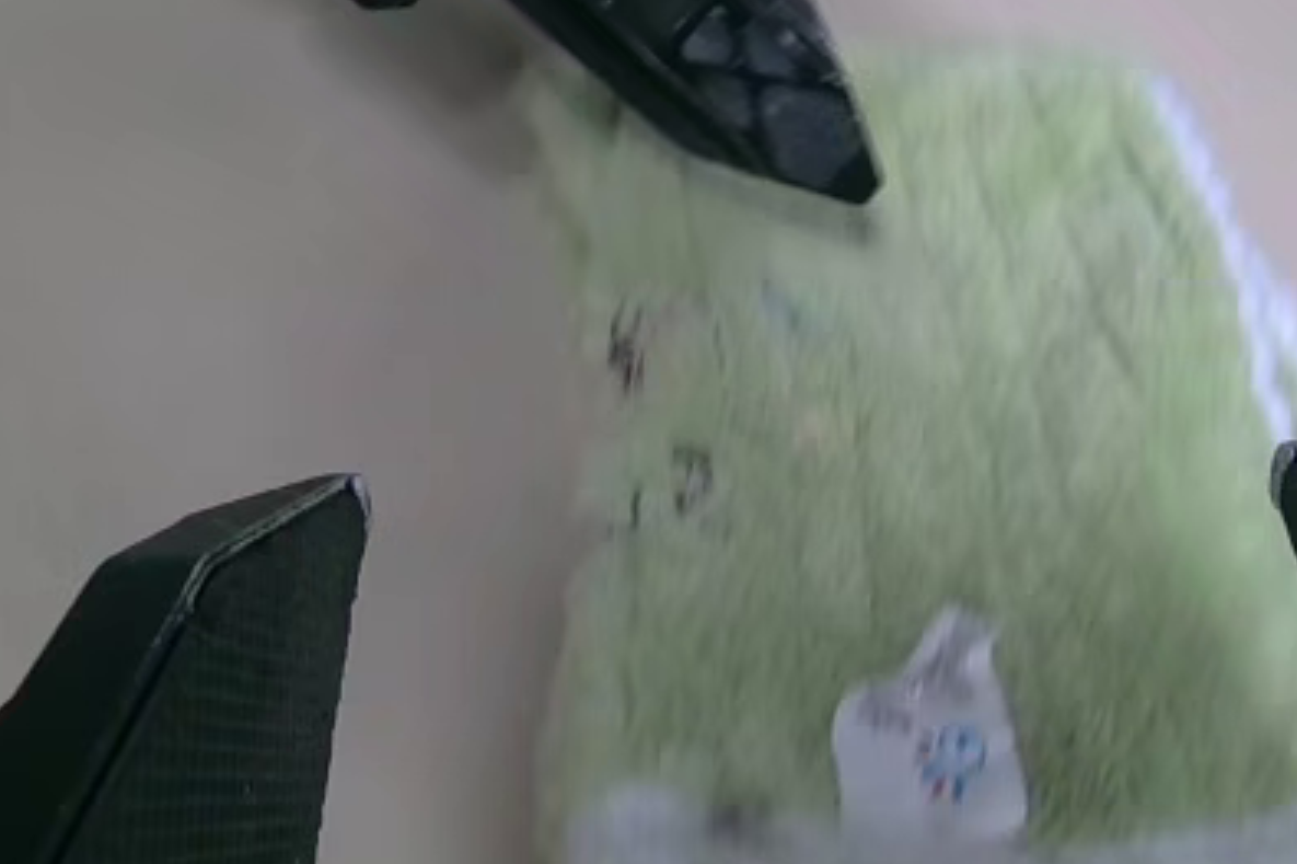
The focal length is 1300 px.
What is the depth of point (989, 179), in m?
0.23
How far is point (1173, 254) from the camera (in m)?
0.21
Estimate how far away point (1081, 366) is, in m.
0.20
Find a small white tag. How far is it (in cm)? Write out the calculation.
Pixel: (934, 737)
Endpoints: (831, 747), (1009, 720)
Size in pixels = √((1009 - 831)² + (747 - 720)²) = 180 px
True size ≈ 2.3 cm
Distance = focal length × true size / size in pixels = 1300 × 2.3 / 180 = 16.6 cm
